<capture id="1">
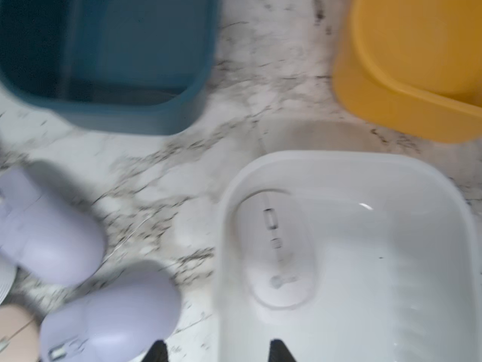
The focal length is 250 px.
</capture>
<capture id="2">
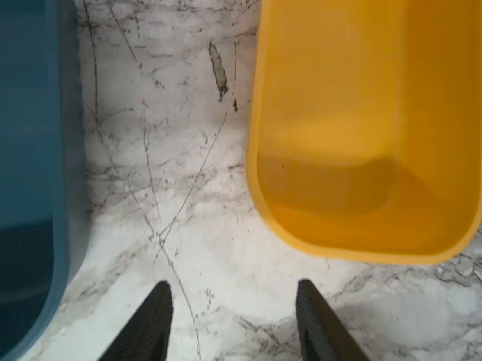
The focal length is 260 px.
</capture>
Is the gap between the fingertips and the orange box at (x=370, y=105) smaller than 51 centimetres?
Yes
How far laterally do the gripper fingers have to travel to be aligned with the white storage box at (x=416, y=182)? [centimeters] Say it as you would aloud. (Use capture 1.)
Right: thirteen centimetres
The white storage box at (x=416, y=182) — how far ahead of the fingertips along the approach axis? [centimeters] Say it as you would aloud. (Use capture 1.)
Eleven centimetres
